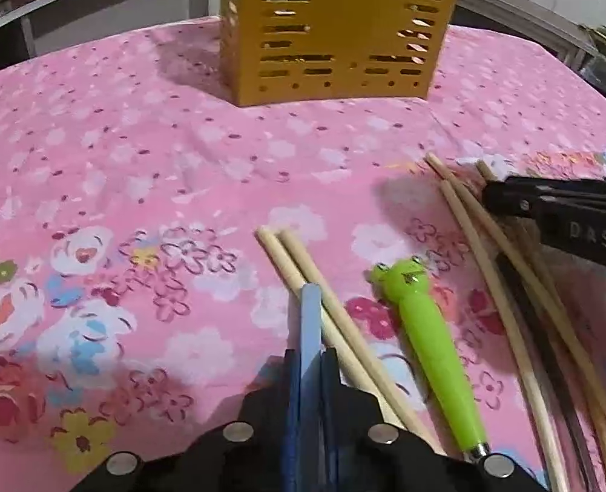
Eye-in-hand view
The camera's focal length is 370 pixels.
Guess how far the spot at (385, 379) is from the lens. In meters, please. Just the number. 0.122
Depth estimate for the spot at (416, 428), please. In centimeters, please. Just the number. 11.2
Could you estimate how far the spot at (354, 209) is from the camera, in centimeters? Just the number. 17.7
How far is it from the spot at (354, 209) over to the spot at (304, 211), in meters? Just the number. 0.024
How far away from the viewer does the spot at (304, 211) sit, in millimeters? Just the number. 173
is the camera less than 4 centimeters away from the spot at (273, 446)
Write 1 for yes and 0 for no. 0
